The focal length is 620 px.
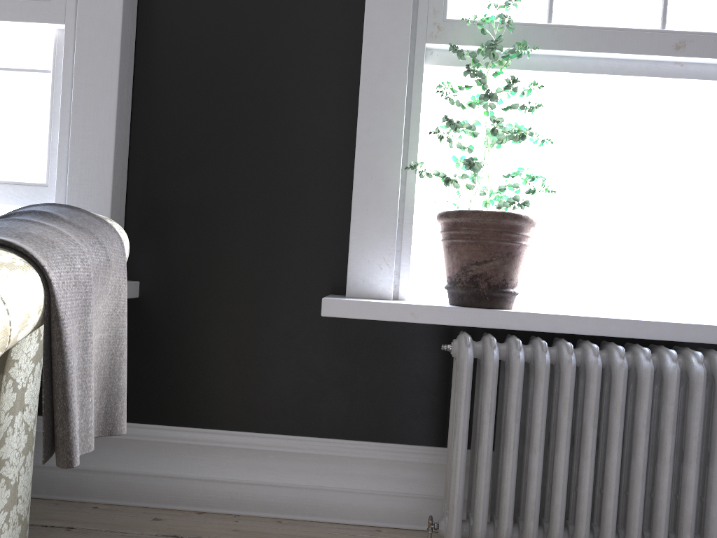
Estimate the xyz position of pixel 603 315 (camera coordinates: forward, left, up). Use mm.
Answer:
(2297, -908, -126)

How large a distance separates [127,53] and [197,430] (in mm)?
1534

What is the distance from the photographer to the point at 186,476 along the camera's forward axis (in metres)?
2.52

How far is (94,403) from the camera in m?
1.48

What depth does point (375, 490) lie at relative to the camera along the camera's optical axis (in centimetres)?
250

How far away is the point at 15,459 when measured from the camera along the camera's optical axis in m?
1.53

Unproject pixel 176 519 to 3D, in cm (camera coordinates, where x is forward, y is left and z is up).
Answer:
(242, 71, -93)

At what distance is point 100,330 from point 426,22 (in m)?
1.67

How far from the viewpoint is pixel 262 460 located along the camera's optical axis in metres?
2.52

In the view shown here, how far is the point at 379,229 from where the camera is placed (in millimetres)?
2365

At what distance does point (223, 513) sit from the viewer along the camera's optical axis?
2.51m

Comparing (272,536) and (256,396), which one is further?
(256,396)

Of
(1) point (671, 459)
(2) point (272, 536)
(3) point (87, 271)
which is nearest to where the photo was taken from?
(3) point (87, 271)

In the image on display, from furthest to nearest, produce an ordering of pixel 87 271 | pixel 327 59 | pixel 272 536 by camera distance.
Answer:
pixel 327 59 → pixel 272 536 → pixel 87 271

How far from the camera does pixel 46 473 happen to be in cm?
254

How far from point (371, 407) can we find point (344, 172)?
956mm

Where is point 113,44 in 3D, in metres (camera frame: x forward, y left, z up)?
(2.39, 0.94, 0.91)

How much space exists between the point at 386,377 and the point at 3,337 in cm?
164

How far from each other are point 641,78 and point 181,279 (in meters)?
1.99

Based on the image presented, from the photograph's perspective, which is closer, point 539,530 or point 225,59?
point 539,530

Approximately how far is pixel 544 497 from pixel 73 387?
174cm

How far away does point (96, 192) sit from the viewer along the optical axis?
2.41 meters

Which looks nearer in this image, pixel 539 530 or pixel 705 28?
pixel 539 530
